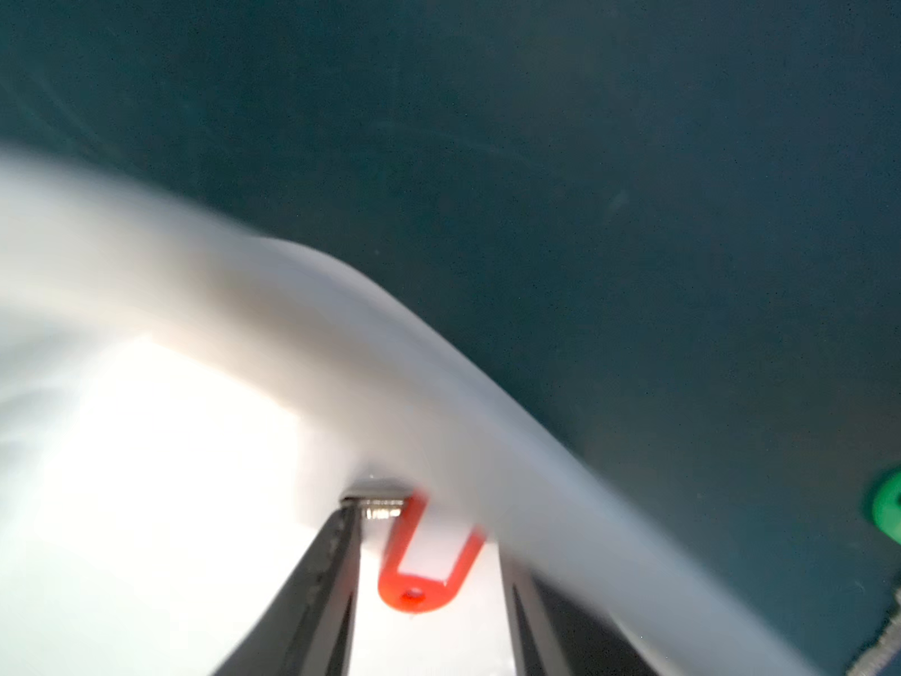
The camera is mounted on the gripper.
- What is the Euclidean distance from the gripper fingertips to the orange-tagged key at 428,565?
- Estimated at 4mm.
